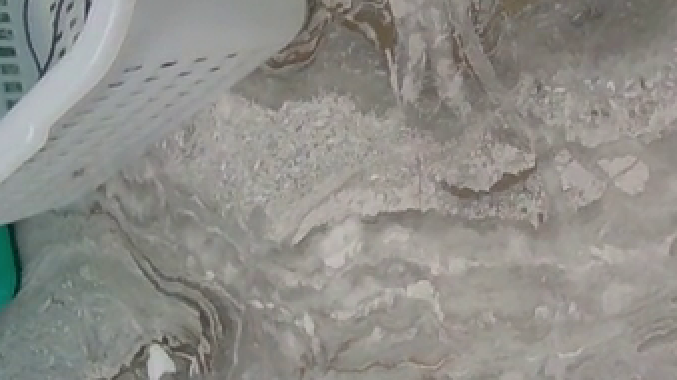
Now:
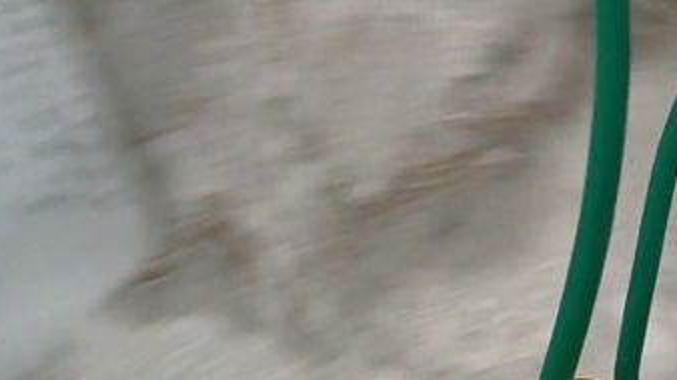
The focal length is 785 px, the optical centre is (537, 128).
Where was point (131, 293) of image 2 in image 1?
[276, 72]
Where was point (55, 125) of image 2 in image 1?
out of view
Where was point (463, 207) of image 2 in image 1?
out of view
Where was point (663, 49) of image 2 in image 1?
out of view
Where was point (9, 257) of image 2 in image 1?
out of view
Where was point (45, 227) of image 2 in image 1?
out of view
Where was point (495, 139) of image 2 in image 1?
out of view
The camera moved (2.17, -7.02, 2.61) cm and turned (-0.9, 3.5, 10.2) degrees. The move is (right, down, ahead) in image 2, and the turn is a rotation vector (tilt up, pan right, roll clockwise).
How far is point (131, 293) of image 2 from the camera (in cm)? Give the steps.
Match in image 1: (276, 72)
Lens distortion: small
Without the rotation = (276, 72) rotated by (0.9, -3.5, -10.2) degrees = (214, 111)
Parallax in y = 111 - 293 = -182 px
Pixels from centre = 111 - 128 = -17 px
Depth = (focal length * move down - pixels from centre * move ahead) / parallax = (785 * (-7.02) - (-17) * 2.61) / (-182) = (-5510.7 - (-44.37)) / (-182) = -5466.33 / (-182) = 30.0 cm
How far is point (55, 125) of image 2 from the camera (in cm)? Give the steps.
Match in image 1: out of view, so can't triangulate
Depth by eye ≈ 26.0 cm
